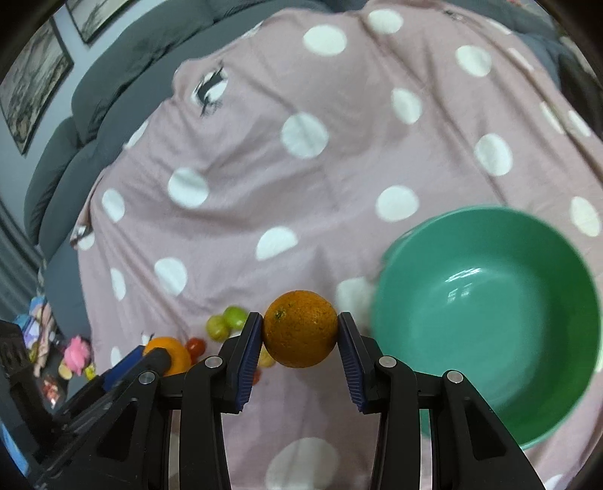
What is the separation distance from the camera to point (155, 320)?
13.43 inches

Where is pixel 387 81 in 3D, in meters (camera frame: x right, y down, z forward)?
(0.147, -0.298, 0.287)

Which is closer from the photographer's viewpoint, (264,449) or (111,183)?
(264,449)

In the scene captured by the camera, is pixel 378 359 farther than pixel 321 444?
No

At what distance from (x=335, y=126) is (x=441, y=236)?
0.747ft

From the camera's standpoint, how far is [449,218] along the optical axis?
17.9 centimetres

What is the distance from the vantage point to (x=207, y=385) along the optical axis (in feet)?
0.207

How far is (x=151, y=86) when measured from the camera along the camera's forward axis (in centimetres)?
29.1

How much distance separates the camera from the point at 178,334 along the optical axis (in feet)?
1.080

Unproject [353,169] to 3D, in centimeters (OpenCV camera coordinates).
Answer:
(8.4, -14.0, 34.4)

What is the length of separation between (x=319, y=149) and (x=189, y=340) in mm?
353

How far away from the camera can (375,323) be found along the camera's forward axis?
152 millimetres

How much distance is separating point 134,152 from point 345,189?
1.246 ft

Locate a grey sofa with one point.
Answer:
(75, 124)

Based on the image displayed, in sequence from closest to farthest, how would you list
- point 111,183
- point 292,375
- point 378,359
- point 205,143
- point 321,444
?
point 378,359 < point 321,444 < point 292,375 < point 205,143 < point 111,183

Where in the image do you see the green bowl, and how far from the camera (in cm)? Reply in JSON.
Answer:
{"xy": [485, 320], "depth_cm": 16.9}

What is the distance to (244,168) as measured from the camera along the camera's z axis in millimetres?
322

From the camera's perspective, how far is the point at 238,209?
0.349m

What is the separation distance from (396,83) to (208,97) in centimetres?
31.6
